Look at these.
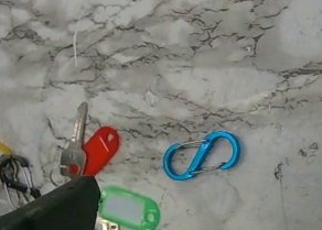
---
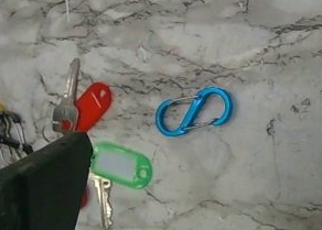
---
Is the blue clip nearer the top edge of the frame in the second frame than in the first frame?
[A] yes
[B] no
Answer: [A] yes
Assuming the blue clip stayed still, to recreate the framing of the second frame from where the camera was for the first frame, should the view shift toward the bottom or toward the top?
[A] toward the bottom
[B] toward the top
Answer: [A] toward the bottom
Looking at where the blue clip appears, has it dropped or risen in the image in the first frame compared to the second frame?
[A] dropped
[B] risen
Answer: [A] dropped
